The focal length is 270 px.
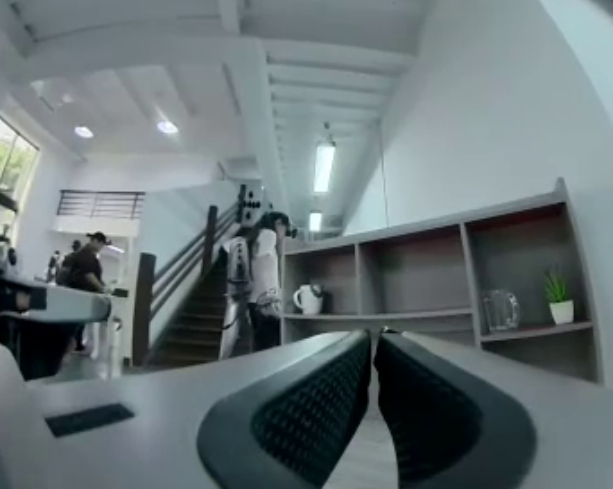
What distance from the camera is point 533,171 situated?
634 mm

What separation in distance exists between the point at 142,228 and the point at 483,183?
143.82 inches

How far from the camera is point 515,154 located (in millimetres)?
709

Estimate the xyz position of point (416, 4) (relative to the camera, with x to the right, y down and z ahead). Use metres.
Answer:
(0.641, -1.568, 1.243)

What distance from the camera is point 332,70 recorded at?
1968 millimetres

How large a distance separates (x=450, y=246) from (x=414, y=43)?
1.72 metres

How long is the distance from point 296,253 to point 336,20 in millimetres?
1656

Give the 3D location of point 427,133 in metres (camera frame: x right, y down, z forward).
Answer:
(0.711, -0.663, 1.418)

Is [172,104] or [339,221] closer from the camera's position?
[172,104]

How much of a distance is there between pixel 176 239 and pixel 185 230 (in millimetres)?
322

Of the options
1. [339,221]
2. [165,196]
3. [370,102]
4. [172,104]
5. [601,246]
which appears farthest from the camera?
[339,221]

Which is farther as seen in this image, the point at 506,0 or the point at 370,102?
the point at 370,102

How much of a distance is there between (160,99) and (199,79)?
0.69 metres

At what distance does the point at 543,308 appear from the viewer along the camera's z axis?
1.672ft

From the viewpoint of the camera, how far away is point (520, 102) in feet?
2.10

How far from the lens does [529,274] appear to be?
54.6cm

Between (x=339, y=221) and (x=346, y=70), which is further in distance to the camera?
(x=339, y=221)

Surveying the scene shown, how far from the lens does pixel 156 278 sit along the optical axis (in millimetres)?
3464

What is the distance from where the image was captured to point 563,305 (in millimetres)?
424

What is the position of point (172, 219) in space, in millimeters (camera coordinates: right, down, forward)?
(-1999, -323, 4050)

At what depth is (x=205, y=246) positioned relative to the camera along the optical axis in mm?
4875

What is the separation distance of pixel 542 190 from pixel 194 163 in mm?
4891

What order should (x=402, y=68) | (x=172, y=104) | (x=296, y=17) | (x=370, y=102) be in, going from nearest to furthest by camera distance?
(x=296, y=17) → (x=402, y=68) → (x=370, y=102) → (x=172, y=104)
